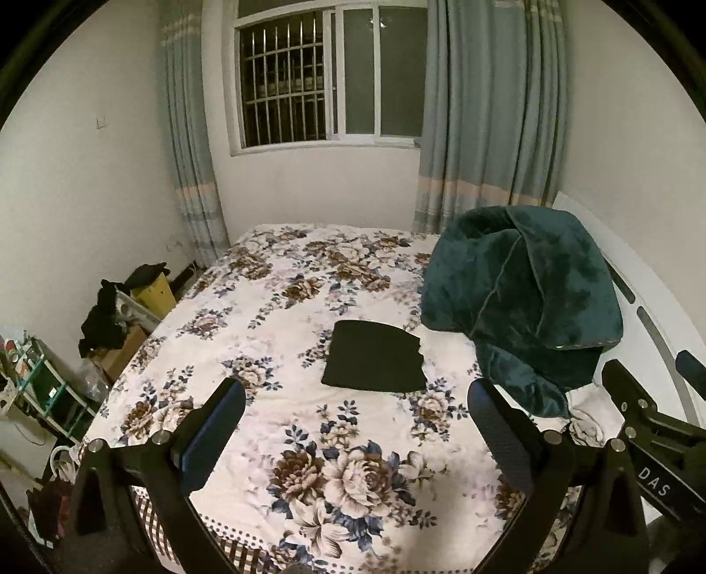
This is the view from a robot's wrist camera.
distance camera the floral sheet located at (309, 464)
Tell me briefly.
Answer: 22.3 inches.
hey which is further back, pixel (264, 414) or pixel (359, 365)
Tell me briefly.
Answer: Farther: pixel (359, 365)
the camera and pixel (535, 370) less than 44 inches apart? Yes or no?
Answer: yes
